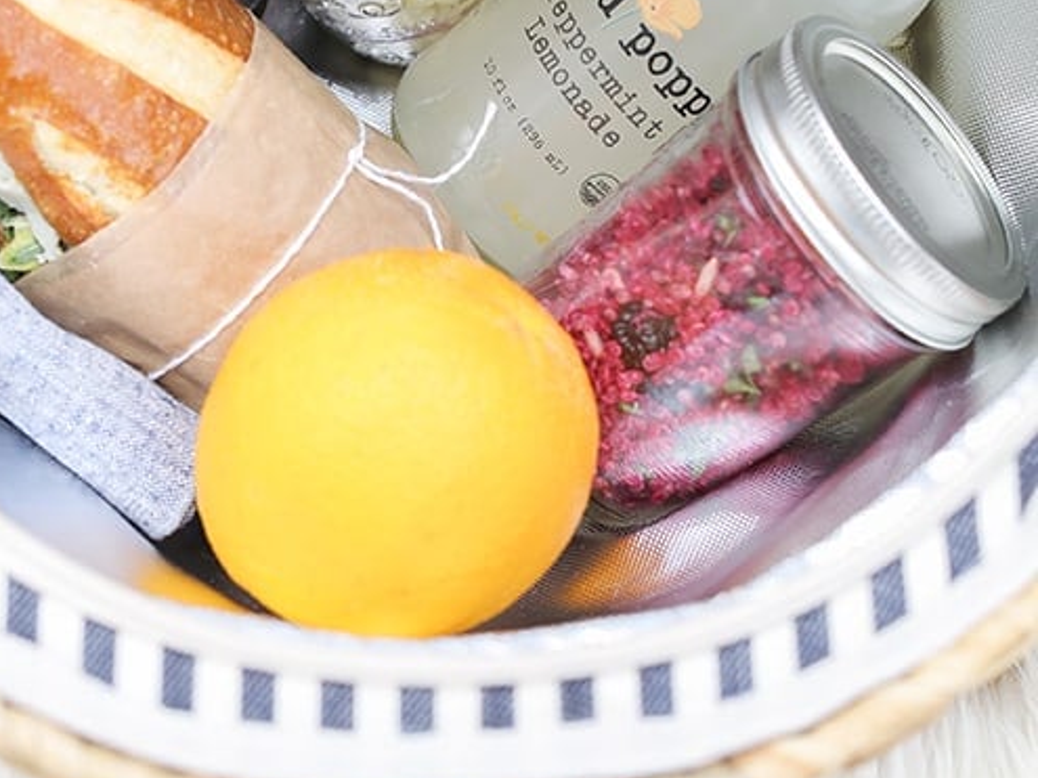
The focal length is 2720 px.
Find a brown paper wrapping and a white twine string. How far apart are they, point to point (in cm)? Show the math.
Brown paper wrapping: pixel (238, 225), depth ≈ 55.6 cm
White twine string: pixel (315, 223), depth ≈ 56.5 cm
Offset across the image ≈ 1.6 cm
Depth offset = 56.5 − 55.6 = 0.9 cm
Distance = √(offset across the image² + depth offset²) = √(1.6² + 0.9²) = 1.8 cm
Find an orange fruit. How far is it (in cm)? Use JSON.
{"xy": [397, 443], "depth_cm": 48.3}
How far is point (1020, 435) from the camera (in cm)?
49.3
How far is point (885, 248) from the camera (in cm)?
52.4
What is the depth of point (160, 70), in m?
0.55
